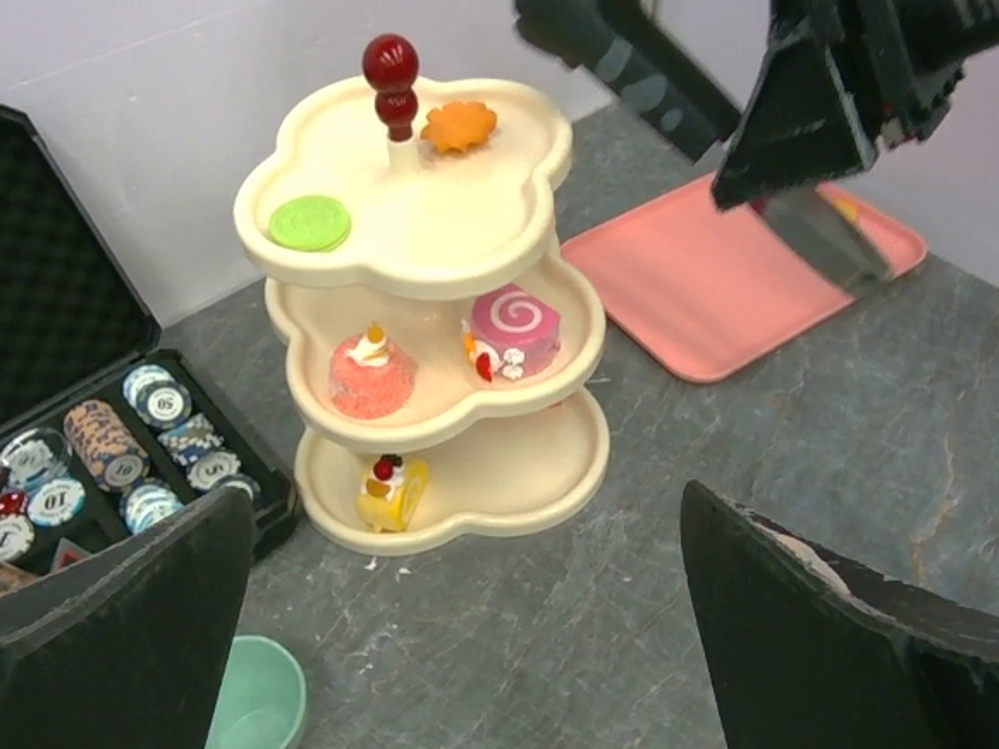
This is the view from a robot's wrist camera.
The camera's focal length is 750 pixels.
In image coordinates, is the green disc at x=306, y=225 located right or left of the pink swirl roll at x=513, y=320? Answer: left
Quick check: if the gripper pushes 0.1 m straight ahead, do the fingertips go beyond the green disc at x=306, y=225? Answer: Nope.
